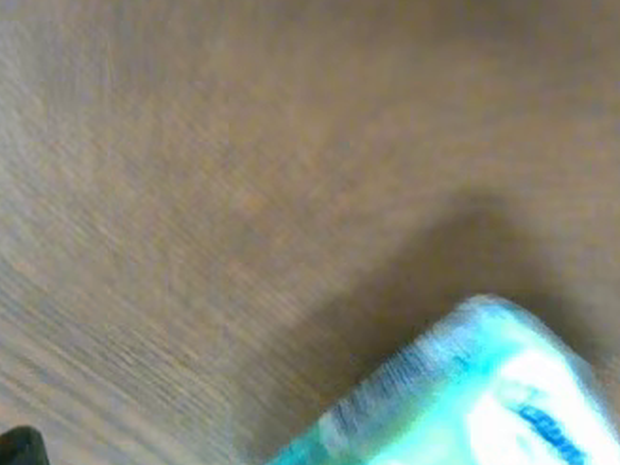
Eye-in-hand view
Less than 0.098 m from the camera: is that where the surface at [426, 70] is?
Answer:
no
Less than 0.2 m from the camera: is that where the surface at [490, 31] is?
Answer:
yes
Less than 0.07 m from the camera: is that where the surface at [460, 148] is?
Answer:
no
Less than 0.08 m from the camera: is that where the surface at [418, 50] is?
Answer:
no
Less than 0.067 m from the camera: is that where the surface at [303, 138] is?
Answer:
no
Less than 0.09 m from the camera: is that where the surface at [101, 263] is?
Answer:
no
